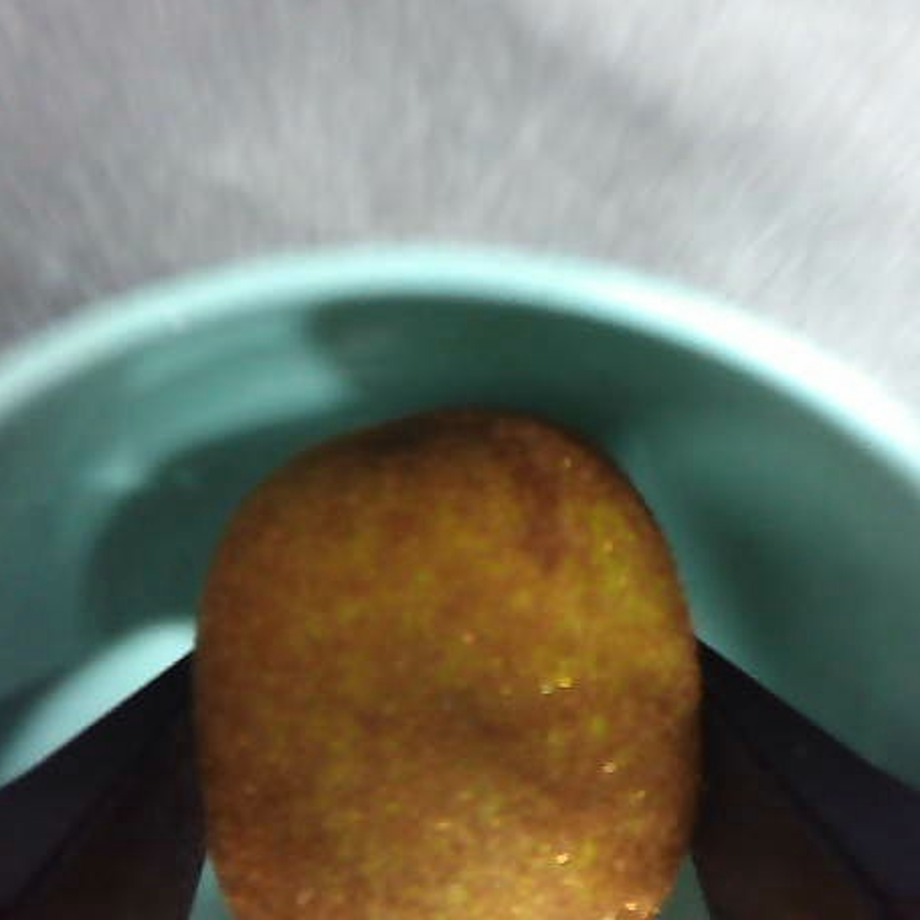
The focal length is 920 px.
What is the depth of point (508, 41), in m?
0.119
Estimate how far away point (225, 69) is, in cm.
12.0
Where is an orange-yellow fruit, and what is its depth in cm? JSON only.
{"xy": [449, 678], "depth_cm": 8.2}
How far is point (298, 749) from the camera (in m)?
0.083
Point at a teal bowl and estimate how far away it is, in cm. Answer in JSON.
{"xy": [5, 581], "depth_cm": 9.1}
